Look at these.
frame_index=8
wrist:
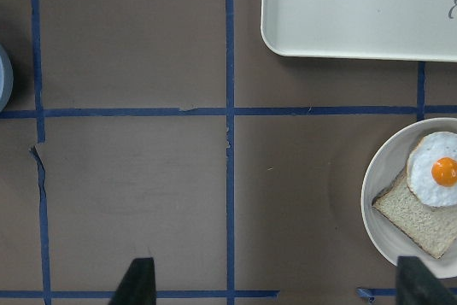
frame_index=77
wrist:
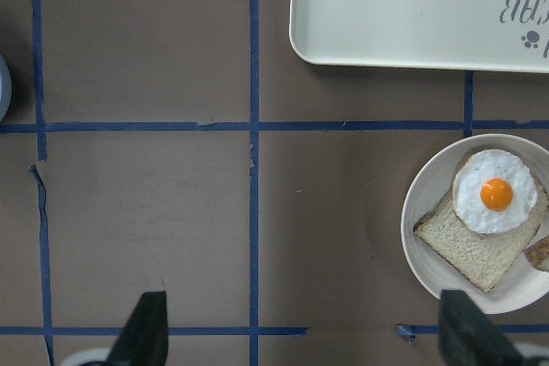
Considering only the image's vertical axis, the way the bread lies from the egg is down.
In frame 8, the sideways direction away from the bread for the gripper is left.
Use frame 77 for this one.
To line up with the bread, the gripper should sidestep right.
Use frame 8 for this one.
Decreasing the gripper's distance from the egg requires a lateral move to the right.
